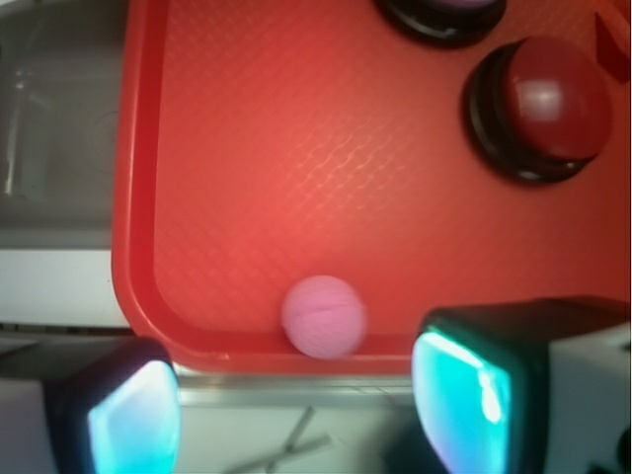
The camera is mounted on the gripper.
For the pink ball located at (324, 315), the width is 43 mm.
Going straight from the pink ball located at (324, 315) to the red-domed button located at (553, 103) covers 171 mm.
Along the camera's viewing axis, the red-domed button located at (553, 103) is 168 mm out.
